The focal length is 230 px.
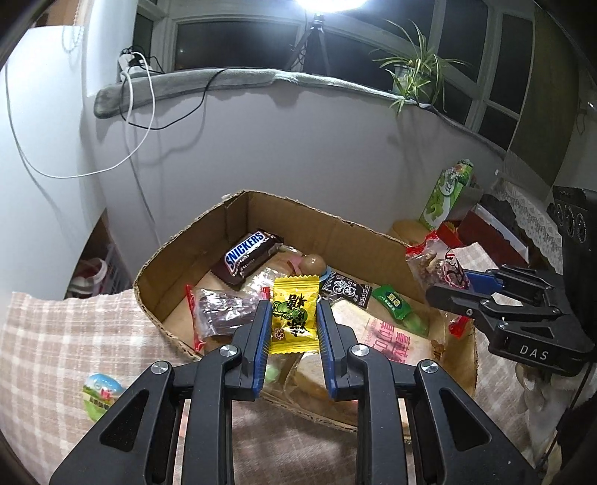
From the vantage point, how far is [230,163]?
20.42 inches

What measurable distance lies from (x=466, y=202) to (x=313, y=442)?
2.966 feet

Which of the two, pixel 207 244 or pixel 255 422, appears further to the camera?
pixel 207 244

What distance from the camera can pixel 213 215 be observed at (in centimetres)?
21.1

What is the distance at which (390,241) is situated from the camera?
0.698 feet

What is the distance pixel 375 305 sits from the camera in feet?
0.719

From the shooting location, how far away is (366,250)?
22.9 cm

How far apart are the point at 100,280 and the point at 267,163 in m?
0.554

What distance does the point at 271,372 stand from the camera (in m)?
0.158

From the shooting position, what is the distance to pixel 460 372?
4.91 inches

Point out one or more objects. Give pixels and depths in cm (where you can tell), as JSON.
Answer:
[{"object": "window", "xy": [238, 40]}, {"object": "yellow candy packet", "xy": [294, 313], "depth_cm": 11.5}, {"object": "wall", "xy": [298, 149], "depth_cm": 53.7}, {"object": "cardboard box", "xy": [298, 212], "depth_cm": 23.7}, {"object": "lamp", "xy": [324, 3]}]

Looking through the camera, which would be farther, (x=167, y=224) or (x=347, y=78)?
(x=167, y=224)

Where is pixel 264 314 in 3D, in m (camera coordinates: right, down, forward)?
(-0.014, 0.032, 0.105)

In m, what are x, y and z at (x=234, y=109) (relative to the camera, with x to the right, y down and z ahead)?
(-0.133, -0.308, 0.430)

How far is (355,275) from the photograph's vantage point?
0.817ft

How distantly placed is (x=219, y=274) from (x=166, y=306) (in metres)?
0.063

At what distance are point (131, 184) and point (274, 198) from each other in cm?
47.4
